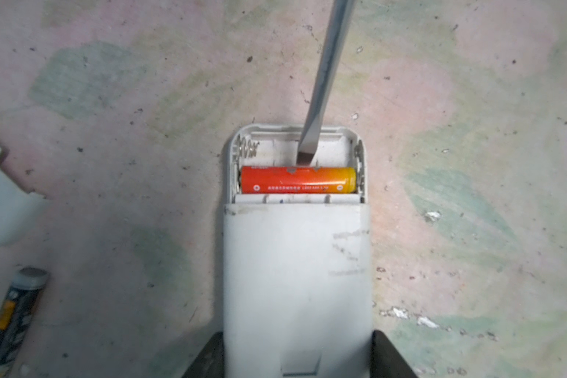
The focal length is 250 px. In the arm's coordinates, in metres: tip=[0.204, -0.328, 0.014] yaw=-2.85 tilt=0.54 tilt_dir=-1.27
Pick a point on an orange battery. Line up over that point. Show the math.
Orange battery: at (260, 179)
Going straight down, the gripper lands at: (293, 343)
Error right in the picture: about -0.013 m
Error up in the picture: about 0.057 m
Picture right, in the arm's axes = (cos(yaw), sin(yaw)) = (cos(-2.85), sin(-2.85)) = (-0.958, -0.287)
Picture up, in the arm's axes = (-sin(yaw), cos(yaw)) = (0.287, -0.958)
Move = error right * picture right + error up * picture up = -0.013 * (-0.958, -0.287) + 0.057 * (0.287, -0.958) = (0.029, -0.051) m
Target = tip + move = (0.204, -0.328) + (0.029, -0.051) = (0.233, -0.379) m
Distance to move = sqrt(0.029^2 + (-0.051)^2) = 0.059 m
Lined up before moving (within 0.02 m)? 0.059 >= 0.02, so no
